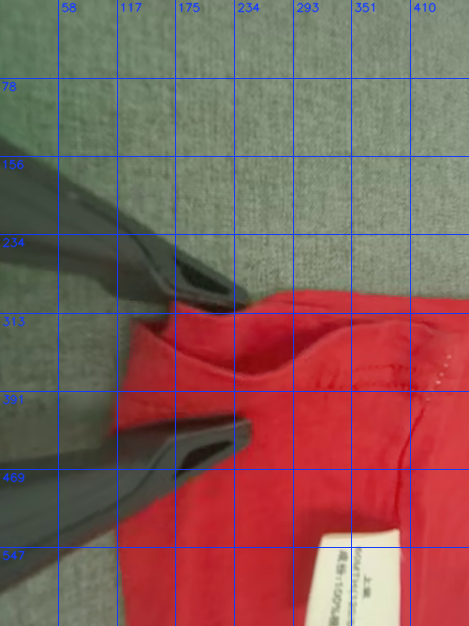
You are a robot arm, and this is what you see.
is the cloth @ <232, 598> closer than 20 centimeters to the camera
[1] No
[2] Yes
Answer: [2] Yes
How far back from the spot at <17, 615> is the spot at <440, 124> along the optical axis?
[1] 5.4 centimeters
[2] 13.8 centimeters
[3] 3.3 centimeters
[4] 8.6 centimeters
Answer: [1] 5.4 centimeters
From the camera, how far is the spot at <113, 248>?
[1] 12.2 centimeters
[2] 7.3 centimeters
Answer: [2] 7.3 centimeters
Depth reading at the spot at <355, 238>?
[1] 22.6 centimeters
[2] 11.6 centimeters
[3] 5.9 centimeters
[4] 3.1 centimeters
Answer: [2] 11.6 centimeters
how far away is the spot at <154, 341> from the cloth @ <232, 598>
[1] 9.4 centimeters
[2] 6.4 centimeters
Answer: [2] 6.4 centimeters
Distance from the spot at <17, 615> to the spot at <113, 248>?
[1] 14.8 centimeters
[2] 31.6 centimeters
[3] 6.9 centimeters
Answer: [3] 6.9 centimeters
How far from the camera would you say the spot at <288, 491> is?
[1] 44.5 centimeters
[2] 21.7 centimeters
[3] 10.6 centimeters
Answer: [3] 10.6 centimeters
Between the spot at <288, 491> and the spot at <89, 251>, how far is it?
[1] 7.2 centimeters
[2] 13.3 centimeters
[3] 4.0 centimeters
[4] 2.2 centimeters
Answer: [1] 7.2 centimeters
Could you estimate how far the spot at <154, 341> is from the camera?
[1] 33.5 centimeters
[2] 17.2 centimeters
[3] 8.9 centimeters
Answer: [3] 8.9 centimeters
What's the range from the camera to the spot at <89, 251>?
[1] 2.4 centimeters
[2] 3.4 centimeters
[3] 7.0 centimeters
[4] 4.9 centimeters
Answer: [3] 7.0 centimeters
